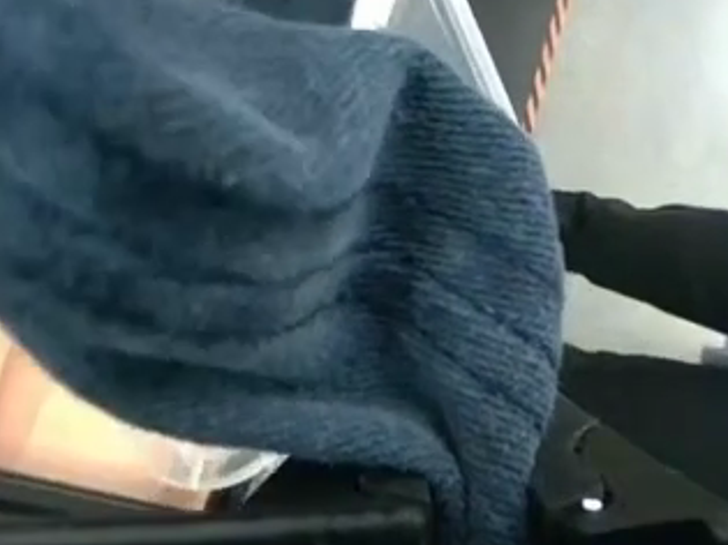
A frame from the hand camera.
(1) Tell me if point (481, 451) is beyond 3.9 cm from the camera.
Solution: Yes
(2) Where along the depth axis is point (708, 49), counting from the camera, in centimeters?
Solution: 188.3 cm
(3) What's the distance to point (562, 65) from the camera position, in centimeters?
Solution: 161.1 cm
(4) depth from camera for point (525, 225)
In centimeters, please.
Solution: 8.6 cm
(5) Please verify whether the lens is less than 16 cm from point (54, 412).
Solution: No
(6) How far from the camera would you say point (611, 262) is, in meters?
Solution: 1.087 m
